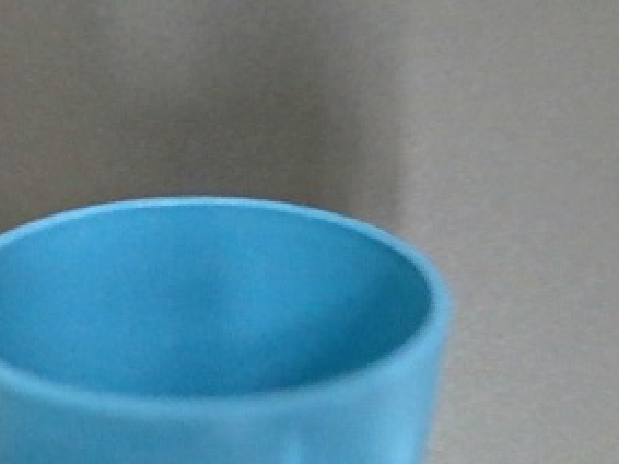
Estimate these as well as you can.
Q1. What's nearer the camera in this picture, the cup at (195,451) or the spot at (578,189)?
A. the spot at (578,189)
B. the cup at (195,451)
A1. B. the cup at (195,451)

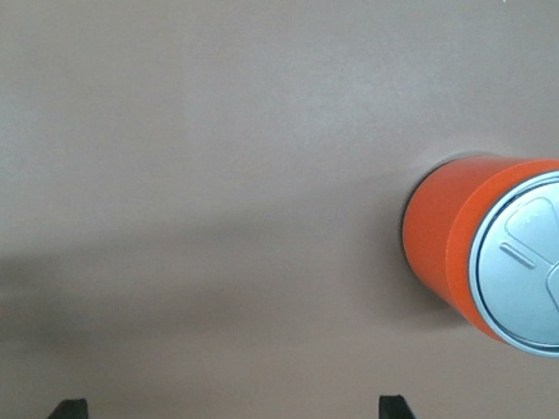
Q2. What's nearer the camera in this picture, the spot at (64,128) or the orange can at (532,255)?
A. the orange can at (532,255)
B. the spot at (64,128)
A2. A. the orange can at (532,255)

